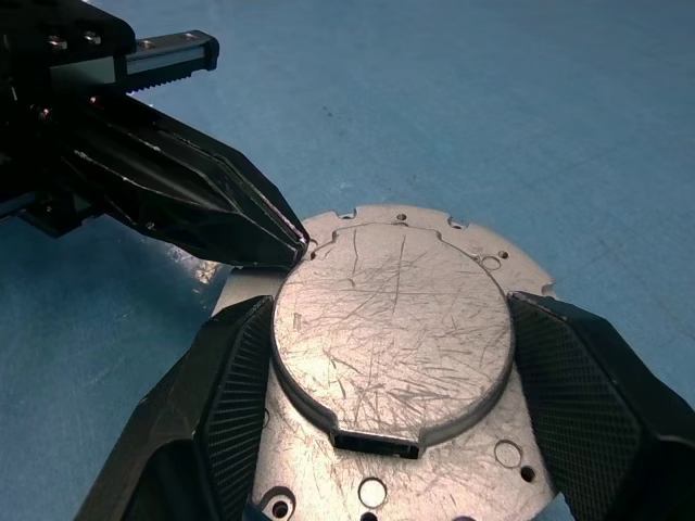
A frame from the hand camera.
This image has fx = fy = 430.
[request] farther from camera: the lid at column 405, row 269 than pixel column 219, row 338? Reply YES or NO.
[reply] YES
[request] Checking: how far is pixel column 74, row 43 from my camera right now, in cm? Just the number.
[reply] 10.7
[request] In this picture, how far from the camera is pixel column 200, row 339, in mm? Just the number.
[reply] 79
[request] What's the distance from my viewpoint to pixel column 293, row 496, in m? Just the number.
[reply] 0.078
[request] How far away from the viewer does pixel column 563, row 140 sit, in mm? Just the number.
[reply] 214
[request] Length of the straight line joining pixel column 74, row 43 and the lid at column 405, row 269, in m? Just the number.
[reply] 0.101
